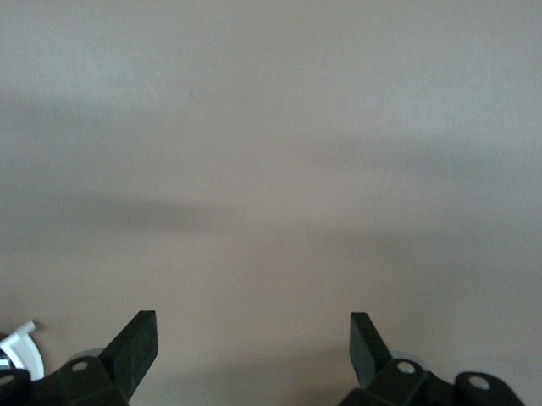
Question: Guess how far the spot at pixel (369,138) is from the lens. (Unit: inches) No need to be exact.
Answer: 13in

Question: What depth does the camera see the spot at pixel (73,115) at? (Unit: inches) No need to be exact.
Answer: 12in

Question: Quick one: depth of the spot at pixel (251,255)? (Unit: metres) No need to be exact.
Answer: 0.35m

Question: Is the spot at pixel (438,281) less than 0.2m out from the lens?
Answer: no

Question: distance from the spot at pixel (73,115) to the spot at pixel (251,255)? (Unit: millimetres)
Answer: 218mm

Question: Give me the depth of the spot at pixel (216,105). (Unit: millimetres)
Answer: 305mm

